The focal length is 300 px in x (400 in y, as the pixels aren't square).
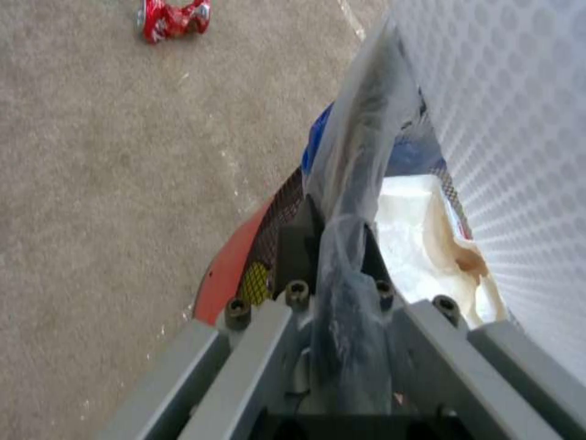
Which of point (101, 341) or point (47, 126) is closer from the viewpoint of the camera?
point (101, 341)

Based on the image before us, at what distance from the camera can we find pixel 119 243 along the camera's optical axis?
399mm

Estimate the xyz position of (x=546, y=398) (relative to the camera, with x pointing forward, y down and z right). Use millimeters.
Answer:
(63, 29, 54)

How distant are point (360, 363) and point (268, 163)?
0.482m

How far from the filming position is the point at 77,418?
0.323 metres

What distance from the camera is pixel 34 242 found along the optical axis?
358mm

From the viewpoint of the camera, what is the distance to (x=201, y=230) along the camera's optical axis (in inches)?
17.93

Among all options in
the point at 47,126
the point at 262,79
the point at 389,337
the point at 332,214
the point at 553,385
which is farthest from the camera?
the point at 262,79

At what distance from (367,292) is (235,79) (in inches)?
21.67

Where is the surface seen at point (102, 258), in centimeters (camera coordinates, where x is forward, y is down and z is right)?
(38.4, 3.9, -24.5)

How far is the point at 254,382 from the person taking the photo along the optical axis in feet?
0.216

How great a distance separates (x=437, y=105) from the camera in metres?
0.124

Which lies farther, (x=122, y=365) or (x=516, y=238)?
(x=122, y=365)

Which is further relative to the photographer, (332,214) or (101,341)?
(101,341)

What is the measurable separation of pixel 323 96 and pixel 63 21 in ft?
1.581

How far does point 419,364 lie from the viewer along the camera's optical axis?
0.263 ft

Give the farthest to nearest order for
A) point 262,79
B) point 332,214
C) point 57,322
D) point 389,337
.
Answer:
1. point 262,79
2. point 57,322
3. point 332,214
4. point 389,337

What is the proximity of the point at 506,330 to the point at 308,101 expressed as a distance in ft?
2.028

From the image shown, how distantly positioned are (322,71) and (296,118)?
0.154 m

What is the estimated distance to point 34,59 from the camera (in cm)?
42.7

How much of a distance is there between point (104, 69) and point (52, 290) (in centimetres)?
26.7

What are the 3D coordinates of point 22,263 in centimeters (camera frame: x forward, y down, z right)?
(34.6, 4.0, -31.4)

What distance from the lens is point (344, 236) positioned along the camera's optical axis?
0.107 m
